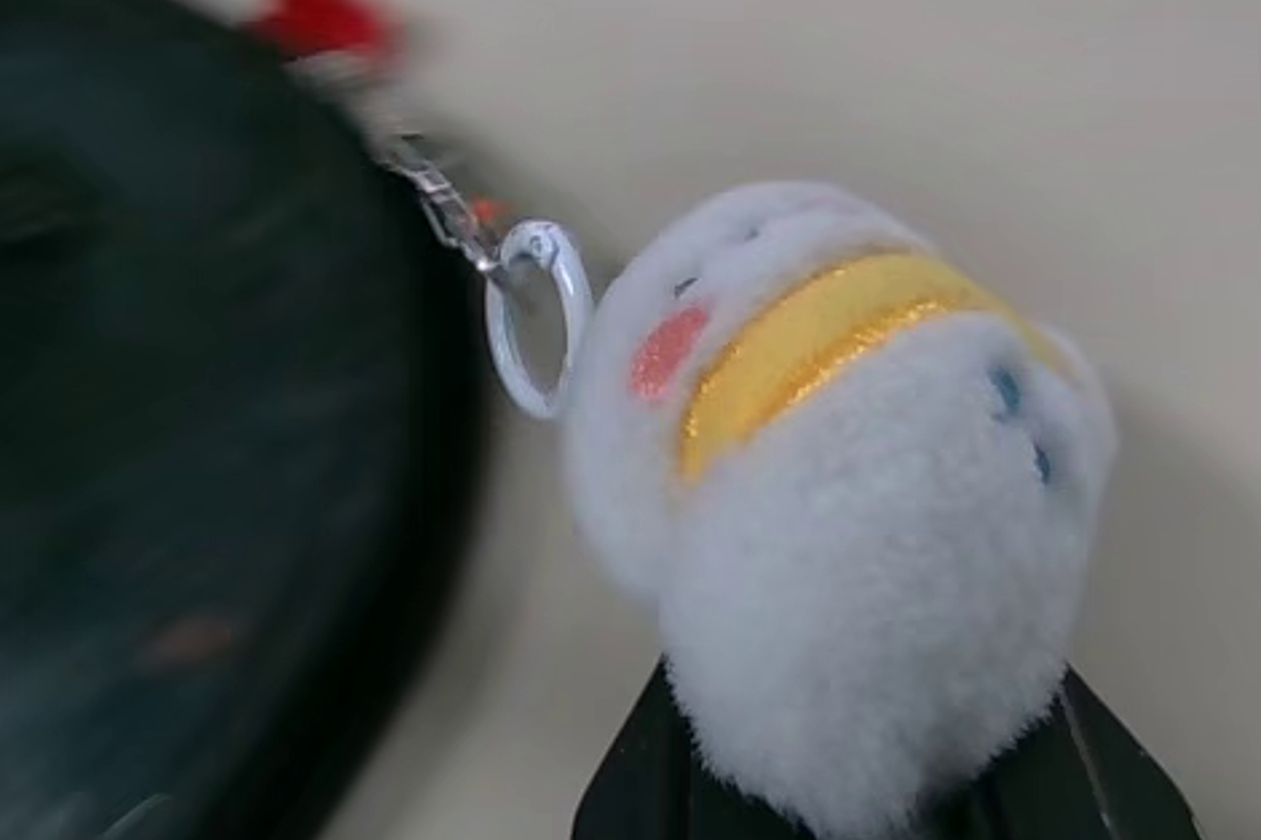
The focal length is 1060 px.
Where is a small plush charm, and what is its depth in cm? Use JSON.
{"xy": [836, 458], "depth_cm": 6.5}
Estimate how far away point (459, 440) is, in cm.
13.7
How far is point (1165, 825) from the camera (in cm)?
6.5
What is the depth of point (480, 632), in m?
0.13
